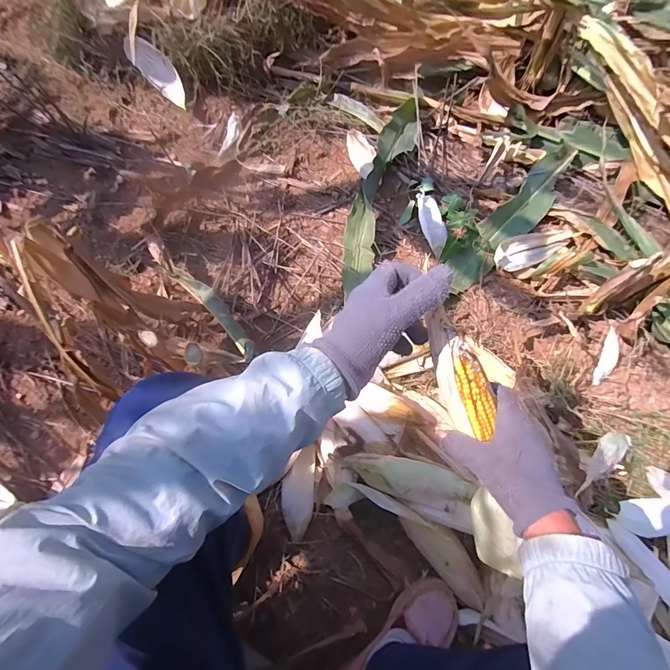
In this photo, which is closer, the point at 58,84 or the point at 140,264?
the point at 140,264

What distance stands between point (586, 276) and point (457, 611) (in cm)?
75.9

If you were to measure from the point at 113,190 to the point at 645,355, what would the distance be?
4.302ft

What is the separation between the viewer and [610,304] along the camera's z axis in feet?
2.854

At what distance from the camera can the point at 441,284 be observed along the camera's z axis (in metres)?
0.281

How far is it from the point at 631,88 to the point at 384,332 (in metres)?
1.104

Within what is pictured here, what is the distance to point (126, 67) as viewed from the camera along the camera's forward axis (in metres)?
1.006

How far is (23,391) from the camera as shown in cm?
71.6

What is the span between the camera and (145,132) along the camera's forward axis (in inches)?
40.08

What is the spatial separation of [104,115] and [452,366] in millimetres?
1201

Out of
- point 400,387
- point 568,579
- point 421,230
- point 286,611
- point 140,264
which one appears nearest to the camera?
point 568,579

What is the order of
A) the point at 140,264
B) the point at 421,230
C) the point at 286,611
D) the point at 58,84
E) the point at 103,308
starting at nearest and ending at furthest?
the point at 103,308 → the point at 286,611 → the point at 140,264 → the point at 421,230 → the point at 58,84

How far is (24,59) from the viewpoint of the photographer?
104.3 centimetres

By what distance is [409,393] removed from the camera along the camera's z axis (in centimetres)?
72.6

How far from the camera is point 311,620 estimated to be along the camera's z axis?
591 mm

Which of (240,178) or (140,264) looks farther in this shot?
(240,178)

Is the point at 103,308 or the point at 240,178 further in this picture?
the point at 240,178

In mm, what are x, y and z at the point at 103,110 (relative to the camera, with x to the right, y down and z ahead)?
(-649, -629, 1057)

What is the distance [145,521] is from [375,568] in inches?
20.00

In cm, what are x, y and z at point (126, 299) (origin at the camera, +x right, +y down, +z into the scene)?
(-31.9, -5.5, 57.8)

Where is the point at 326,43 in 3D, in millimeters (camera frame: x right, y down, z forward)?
(-24, -858, 1111)

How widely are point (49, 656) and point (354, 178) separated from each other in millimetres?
1005

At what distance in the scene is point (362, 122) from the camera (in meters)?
1.043
